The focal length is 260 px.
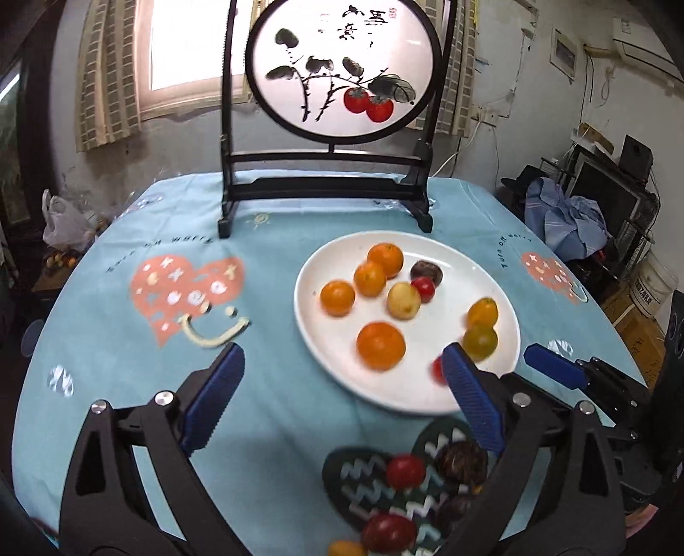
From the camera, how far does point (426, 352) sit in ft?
0.816

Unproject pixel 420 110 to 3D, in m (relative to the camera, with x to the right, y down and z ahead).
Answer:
(0.123, -0.252, 0.345)

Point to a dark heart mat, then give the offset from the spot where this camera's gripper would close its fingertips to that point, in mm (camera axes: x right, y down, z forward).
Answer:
[376,492], offset (27, 133, 15)

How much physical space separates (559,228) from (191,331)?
1.187 m

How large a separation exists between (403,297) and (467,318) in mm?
84

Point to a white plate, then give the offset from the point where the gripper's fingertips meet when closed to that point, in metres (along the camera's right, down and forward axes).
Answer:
[432, 398], offset (0.081, 0.079, 0.076)

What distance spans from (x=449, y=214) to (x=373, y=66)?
323mm

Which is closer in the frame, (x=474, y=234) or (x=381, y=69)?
(x=381, y=69)

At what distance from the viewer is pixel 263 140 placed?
35.44 inches

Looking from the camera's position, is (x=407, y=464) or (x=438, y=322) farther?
(x=438, y=322)

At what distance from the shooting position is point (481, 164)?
108.9cm

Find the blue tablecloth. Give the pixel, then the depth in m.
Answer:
(128, 351), 0.196 m

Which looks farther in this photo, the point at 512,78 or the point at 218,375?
the point at 512,78

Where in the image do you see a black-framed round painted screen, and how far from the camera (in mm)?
(342, 69), 311 mm

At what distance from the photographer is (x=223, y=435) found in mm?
166

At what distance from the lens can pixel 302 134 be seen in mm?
380

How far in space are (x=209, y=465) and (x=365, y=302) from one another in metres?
0.230

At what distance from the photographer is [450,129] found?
0.840 meters

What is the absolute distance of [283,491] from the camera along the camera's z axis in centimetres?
14.0

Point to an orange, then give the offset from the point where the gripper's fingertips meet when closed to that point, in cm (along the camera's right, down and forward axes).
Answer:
(370, 278), offset (3.1, -2.7, 15.5)

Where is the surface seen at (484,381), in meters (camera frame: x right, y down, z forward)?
(0.052, 0.040, 0.079)

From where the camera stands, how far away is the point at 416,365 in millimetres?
235

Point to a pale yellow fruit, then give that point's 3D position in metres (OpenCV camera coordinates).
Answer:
(403, 300), at (0.062, 0.030, 0.261)
